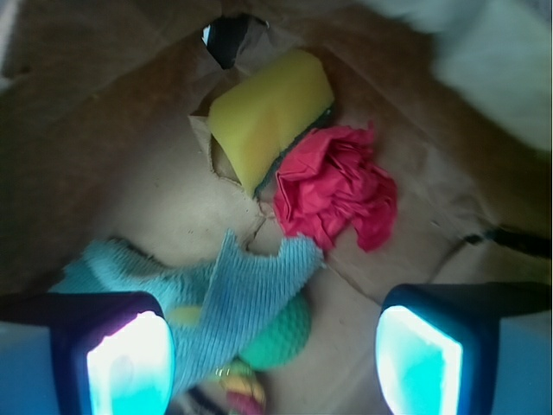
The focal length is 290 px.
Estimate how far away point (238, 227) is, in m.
0.155
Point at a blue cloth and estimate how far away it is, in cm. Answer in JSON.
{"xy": [240, 290], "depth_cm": 11.7}
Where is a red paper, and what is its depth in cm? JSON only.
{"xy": [333, 188], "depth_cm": 10.3}
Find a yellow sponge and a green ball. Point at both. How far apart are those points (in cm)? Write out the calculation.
Yellow sponge: pixel (257, 118), depth ≈ 11.2 cm
Green ball: pixel (282, 339), depth ≈ 11.6 cm
Gap in the image plane ≈ 9.0 cm
Depth gap = 11.6 − 11.2 = 0.4 cm
Total distance = √(gap in the image plane² + depth gap²) = √(9.0² + 0.4²) = 9.0 cm
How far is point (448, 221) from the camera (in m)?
0.130
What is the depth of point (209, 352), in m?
0.105
